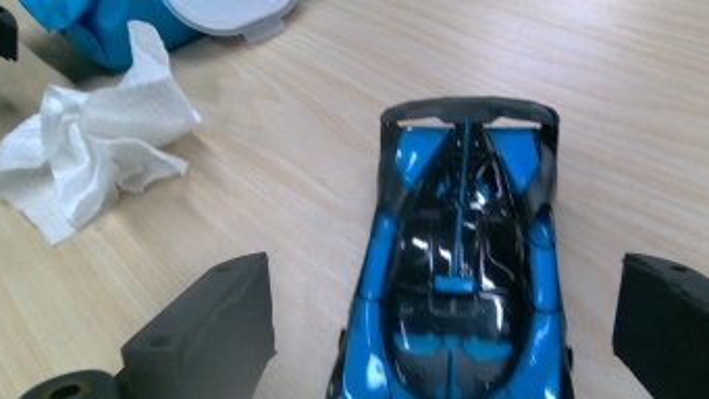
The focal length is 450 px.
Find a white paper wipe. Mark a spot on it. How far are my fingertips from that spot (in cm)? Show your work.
Where the fingertips would meet: pixel (440, 275), depth ~ 11.2 cm
White paper wipe: pixel (80, 150), depth ~ 21.2 cm
Ahead = object depth - fingertip depth = 21.2 - 11.2 = 10.0 cm
Right of the fingertips ~ -16.3 cm
Down from the fingertips ~ -5.3 cm
Straight-line distance = sqrt(ahead**2 + right**2 + down**2) = sqrt(10.0**2 + (-16.3)**2 + (-5.3)**2) = 19.8 cm
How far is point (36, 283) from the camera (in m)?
0.187
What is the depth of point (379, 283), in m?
0.130
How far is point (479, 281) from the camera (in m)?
0.129
